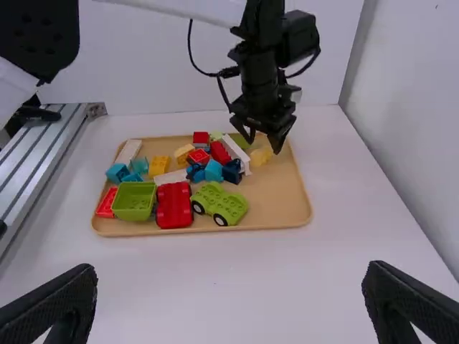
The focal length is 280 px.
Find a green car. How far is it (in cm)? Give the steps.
Location: (226, 207)
Endpoints: (197, 191), (242, 217)
Size in the image = √((242 − 197)² + (217 − 191)²) = 52 px
Physical size ≈ 9.3 cm
Distance = focal length × physical size ÷ size in the image = 280 × 9.3 ÷ 52 = 50.1 cm
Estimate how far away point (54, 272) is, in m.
0.420
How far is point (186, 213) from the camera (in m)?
0.462
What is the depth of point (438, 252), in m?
0.465
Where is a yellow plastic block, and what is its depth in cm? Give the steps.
Location: (160, 163)
Endpoints: (149, 166), (168, 166)
Size in the image = 168 − 149 = 19 px
Physical size ≈ 3.7 cm
Distance = focal length × physical size ÷ size in the image = 280 × 3.7 ÷ 19 = 54.5 cm
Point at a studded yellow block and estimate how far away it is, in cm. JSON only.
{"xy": [260, 155], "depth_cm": 57.4}
